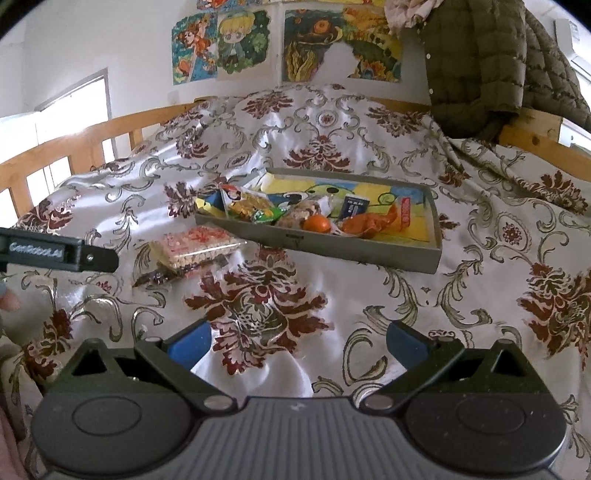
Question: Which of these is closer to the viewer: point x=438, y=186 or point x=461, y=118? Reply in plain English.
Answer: Should be point x=438, y=186.

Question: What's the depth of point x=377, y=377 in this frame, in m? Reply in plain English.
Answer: 0.202 m from the camera.

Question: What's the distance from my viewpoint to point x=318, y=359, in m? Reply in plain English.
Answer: Depth: 0.229 m.

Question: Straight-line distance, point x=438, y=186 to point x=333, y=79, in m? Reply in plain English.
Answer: Close to 0.793 m.

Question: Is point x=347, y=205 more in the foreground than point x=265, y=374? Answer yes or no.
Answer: No

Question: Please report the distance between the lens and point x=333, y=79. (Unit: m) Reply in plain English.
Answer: I'd estimate 1.013 m.

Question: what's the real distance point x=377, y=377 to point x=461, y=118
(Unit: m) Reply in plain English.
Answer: 0.844 m or so.

